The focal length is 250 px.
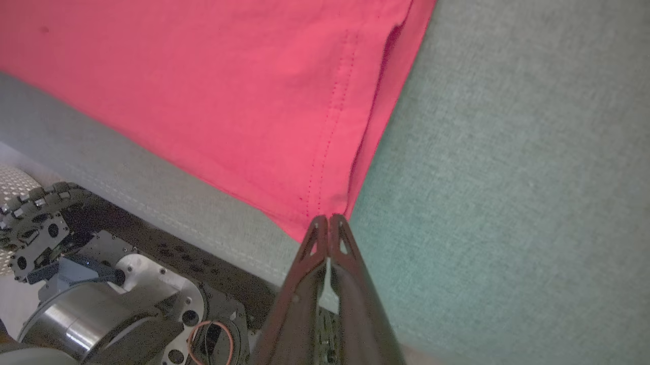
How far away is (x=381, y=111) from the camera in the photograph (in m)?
0.12

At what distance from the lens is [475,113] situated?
0.13 metres

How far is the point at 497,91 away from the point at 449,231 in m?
0.08

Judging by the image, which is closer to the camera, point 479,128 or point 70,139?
point 479,128

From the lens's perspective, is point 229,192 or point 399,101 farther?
point 229,192

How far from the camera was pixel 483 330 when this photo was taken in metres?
0.14

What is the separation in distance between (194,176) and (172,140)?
2.6cm

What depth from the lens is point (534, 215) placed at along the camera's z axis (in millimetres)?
126

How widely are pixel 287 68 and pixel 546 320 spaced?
0.19 m

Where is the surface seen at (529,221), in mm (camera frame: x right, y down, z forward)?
(106, 10, 127)

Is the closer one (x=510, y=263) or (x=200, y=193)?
(x=510, y=263)

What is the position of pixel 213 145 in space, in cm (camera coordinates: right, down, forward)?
(-6.9, -3.5, 15.3)

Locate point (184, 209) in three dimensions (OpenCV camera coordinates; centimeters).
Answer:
(-9.5, 0.5, 16.7)

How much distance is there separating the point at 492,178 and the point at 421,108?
5.2 centimetres

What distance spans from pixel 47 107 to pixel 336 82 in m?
0.23

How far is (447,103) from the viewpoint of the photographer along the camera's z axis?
0.13 m

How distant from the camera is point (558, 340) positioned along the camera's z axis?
130 millimetres

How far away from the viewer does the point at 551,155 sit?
12.2 cm

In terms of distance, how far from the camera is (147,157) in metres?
0.17

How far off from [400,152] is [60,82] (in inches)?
9.43

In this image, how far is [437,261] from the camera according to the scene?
0.14 m
